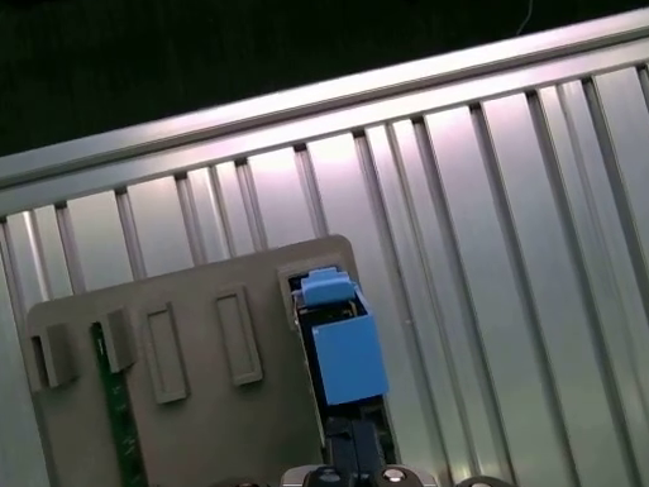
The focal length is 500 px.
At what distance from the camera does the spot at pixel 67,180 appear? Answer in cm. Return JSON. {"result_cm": 31.8}
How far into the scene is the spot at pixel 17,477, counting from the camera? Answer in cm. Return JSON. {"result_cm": 30.9}
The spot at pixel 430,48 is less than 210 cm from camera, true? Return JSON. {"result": true}
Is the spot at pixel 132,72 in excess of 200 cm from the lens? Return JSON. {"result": false}
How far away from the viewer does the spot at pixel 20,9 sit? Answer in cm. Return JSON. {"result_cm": 110.1}
